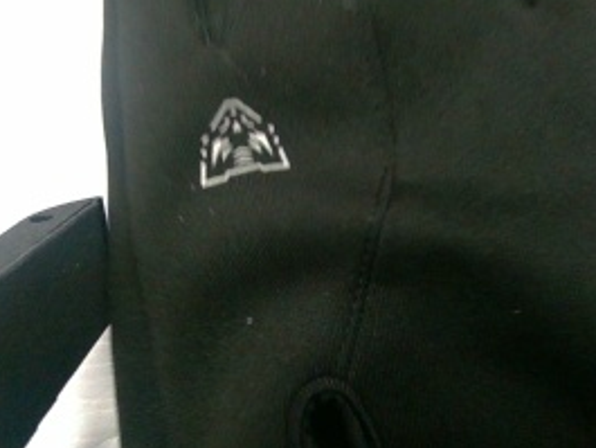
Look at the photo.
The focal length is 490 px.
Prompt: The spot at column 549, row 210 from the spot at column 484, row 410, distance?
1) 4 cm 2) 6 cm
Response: 1)

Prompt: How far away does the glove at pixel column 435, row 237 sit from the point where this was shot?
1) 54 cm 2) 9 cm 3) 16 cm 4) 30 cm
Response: 2)

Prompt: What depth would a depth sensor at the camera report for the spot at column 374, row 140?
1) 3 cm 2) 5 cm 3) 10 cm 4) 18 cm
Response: 3)

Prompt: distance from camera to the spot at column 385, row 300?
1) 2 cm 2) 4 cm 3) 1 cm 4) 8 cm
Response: 4)

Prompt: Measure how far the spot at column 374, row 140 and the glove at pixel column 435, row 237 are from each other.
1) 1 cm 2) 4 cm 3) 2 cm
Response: 3)

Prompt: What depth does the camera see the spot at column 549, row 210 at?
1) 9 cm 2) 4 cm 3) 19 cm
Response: 1)

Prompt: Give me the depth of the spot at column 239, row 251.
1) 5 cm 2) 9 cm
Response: 2)

